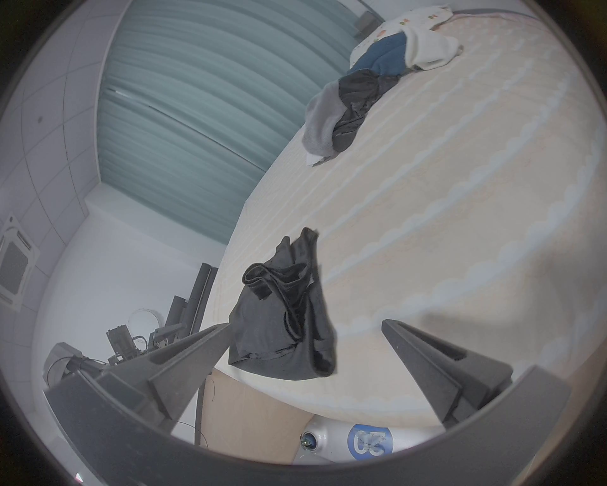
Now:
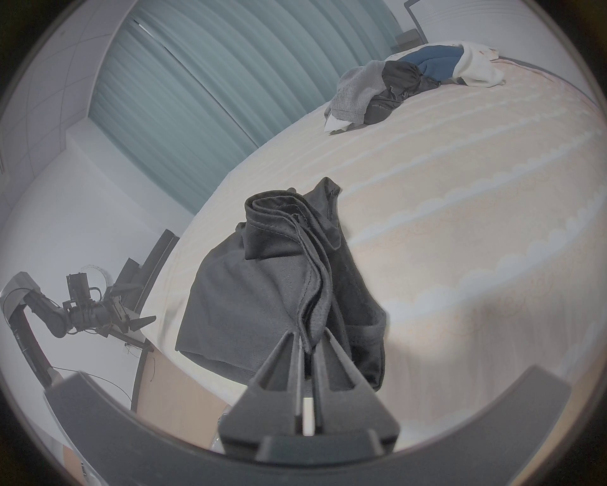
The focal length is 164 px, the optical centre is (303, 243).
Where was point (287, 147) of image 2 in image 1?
[285, 178]
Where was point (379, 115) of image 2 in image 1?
[346, 141]
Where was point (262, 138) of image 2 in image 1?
[266, 162]
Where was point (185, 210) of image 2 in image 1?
[216, 242]
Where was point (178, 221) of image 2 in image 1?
[212, 253]
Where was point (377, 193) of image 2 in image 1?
[339, 238]
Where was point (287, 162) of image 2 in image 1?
[286, 199]
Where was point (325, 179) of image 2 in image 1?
[305, 229]
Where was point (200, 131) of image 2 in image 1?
[209, 171]
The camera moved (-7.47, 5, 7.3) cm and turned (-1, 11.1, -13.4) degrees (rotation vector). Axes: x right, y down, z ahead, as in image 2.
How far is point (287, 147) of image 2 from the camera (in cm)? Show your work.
Same point in image 1: (285, 178)
Lens distortion: too large to triangulate
Depth ~ 56.4 cm
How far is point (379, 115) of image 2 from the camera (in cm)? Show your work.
Same point in image 1: (346, 141)
Lens distortion: too large to triangulate
Depth ~ 26.3 cm
